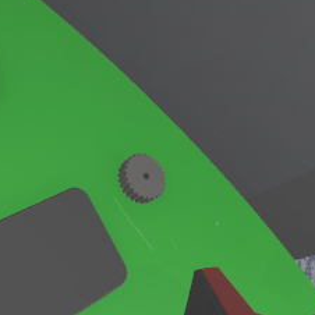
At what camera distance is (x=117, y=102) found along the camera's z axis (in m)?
0.289

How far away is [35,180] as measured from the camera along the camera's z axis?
221 millimetres

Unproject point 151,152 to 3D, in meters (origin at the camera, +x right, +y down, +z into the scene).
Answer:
(-0.005, -0.004, 0.288)

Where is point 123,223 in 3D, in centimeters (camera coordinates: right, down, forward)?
(-2.4, 4.7, 24.8)

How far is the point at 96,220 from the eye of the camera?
227 mm

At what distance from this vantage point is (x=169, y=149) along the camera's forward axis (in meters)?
0.301

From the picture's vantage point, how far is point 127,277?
0.233m

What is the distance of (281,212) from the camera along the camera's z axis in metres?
1.464

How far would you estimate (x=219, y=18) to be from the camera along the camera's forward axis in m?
0.549

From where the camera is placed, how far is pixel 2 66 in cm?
23.9

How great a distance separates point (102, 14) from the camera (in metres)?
0.640
